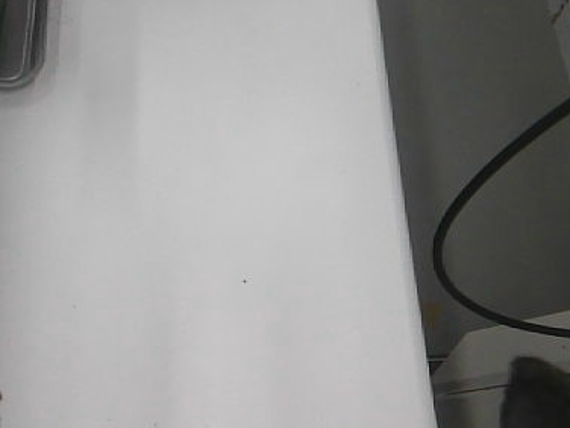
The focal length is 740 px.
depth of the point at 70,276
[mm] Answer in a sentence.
Looking through the camera, the point at 70,276 is about 328 millimetres away.
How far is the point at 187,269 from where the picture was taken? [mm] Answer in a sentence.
The point at 187,269 has a depth from the camera of 339 millimetres.
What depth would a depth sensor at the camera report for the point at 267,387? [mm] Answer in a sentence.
The camera is separated from the point at 267,387 by 322 millimetres.
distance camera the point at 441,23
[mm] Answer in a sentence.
The estimated depth of the point at 441,23 from the camera is 1331 millimetres.
